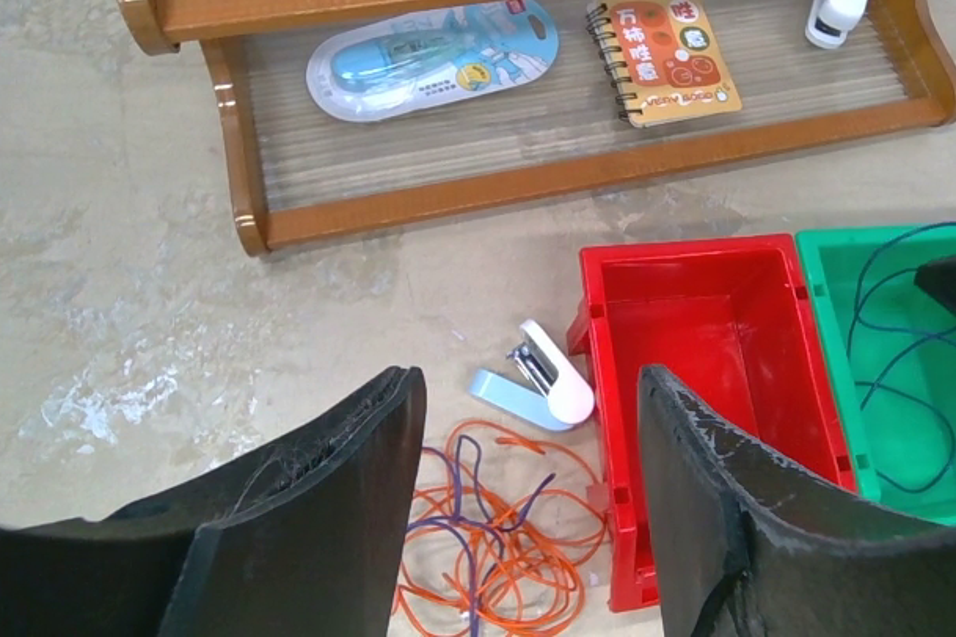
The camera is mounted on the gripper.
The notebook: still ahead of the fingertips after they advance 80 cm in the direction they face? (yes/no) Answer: No
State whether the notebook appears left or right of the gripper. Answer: Right
